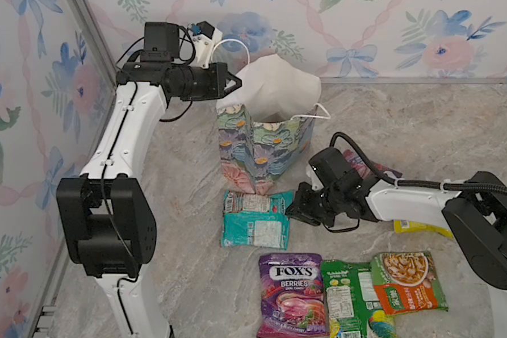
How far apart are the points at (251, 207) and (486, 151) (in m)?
0.612
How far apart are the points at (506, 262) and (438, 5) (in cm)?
74.0
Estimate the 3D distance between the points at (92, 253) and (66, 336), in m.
0.415
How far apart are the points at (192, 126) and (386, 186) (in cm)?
61.4
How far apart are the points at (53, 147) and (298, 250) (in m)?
0.598
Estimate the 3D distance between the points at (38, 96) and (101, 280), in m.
0.542
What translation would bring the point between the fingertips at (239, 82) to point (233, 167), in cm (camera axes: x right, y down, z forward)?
-2.8, 18.8, 9.9
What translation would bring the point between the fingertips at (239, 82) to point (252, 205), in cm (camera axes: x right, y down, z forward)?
2.2, 26.8, 5.8
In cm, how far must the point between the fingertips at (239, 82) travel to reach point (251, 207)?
27.6
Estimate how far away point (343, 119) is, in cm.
115.0
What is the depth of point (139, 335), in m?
0.611
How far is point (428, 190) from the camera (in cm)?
61.7
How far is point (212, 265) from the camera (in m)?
0.895
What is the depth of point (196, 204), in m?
0.981
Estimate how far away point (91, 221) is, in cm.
53.5
